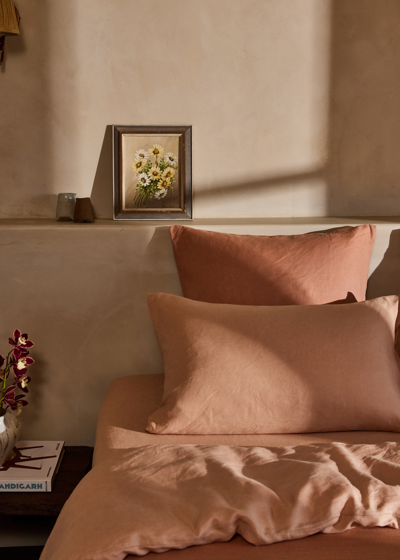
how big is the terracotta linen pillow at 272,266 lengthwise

0.60 metres

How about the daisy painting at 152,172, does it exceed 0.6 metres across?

nope

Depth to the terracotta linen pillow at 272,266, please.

2.20 metres

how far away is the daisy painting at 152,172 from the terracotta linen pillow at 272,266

0.58 metres

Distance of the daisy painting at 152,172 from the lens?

2.48 metres

